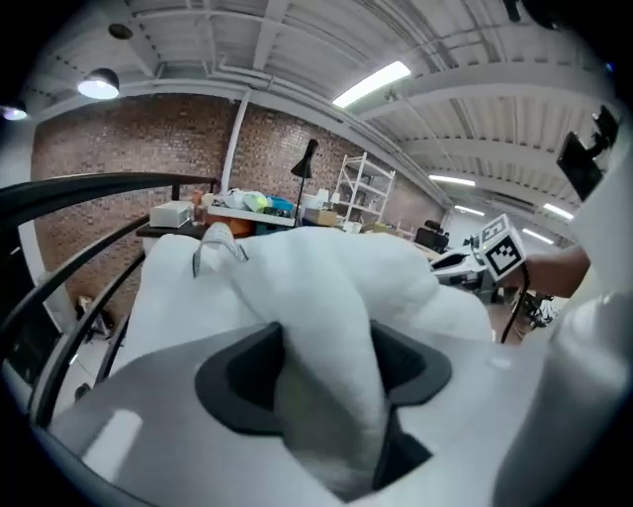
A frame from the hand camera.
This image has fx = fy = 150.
### camera to the spot at (430, 254) distance pls
[meters] Tell me briefly.
Around 1.50 m.

### I want the depth gap: how far behind the spot at (239, 194) is the spot at (311, 186) (meters)? Tell me briefly.
About 2.22 m.

### is the spot at (360, 188) closer than 7.3 m to the camera
yes

### Depth of the spot at (376, 162) minus depth of the spot at (348, 179) (meters)? Tell me briefly.
0.54 m, approximately.

### Check: the spot at (361, 119) nearer than 1.5 m to camera?
no

### Roughly how far is the spot at (348, 179) from the spot at (361, 119) in the actual scene (meters)? Tell me briefly.
The distance is about 1.18 m.

